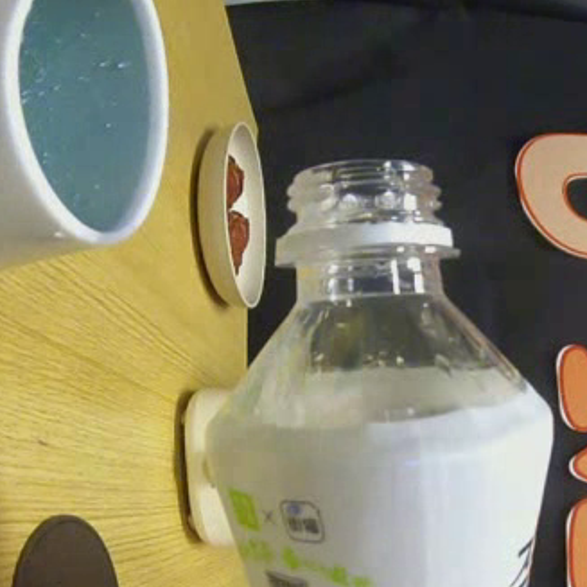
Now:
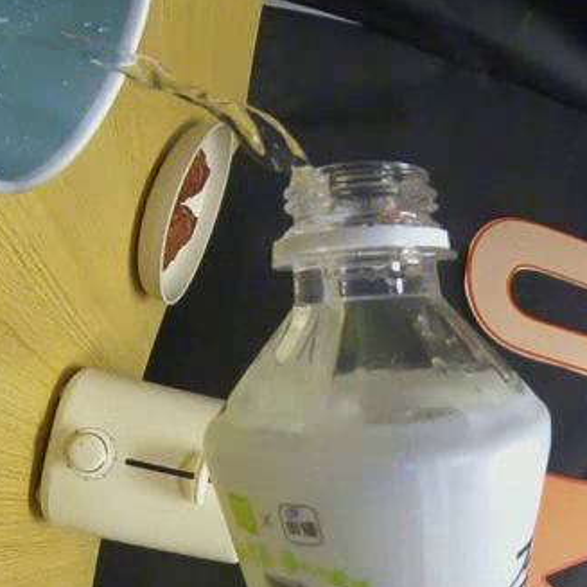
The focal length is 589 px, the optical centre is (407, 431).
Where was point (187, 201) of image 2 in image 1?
[234, 206]
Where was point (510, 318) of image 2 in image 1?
[577, 227]
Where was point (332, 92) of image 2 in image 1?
[326, 66]
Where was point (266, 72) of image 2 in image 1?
[256, 67]
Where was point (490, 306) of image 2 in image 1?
[553, 220]
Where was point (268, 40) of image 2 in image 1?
[244, 38]
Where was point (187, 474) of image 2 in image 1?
hidden
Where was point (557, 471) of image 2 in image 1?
out of view
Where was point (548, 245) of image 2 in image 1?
out of view
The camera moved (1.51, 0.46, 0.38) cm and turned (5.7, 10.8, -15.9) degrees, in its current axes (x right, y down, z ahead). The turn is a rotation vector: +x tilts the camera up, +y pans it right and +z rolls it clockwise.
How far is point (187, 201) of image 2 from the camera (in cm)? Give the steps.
In image 1: (234, 206)
Lens distortion: too large to triangulate
Estimated depth ≈ 41.6 cm
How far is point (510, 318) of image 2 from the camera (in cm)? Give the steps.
In image 1: (577, 227)
Lens distortion: too large to triangulate
Estimated depth ≈ 79.5 cm
